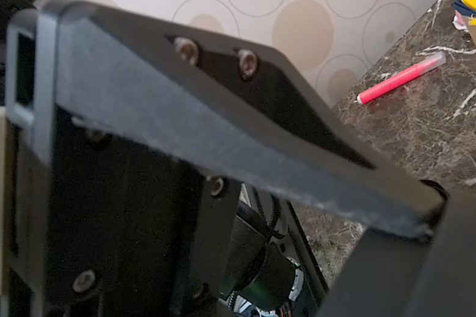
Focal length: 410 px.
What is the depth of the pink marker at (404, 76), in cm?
53.6
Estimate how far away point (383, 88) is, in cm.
57.9
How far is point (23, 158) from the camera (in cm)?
9.7
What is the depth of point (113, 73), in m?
0.079
